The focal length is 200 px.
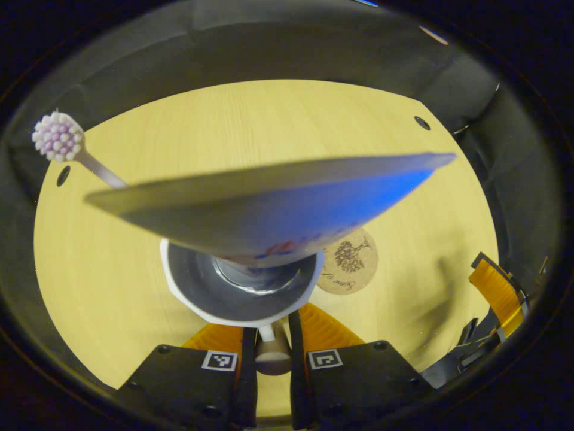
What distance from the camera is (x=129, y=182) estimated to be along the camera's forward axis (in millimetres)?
214

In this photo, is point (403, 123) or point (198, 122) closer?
point (198, 122)

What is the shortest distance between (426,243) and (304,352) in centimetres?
27.7

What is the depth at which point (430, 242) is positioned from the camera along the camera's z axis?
0.25 m

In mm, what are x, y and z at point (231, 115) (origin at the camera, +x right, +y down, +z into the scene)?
(-91, -197, 277)

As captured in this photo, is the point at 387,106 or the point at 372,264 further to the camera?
the point at 387,106

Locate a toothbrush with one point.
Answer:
(58, 137)

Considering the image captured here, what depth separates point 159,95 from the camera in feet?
0.96

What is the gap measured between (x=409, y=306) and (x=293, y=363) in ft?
0.79

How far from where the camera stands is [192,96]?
0.29 metres

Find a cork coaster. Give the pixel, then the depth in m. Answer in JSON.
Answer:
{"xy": [350, 263], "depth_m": 0.219}

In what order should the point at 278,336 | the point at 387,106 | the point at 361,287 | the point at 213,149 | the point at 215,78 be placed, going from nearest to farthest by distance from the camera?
the point at 278,336, the point at 361,287, the point at 213,149, the point at 215,78, the point at 387,106

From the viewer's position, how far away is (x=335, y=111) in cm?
31.0

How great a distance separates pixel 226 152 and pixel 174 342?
304mm

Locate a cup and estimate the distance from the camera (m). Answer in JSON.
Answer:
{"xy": [242, 287], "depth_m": 0.130}

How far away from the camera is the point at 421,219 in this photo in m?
0.26

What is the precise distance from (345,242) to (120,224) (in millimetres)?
308

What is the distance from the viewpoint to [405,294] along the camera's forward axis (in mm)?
215

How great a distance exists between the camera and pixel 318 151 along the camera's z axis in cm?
27.0

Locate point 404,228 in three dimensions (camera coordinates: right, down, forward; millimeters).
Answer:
(177, 20, 247)
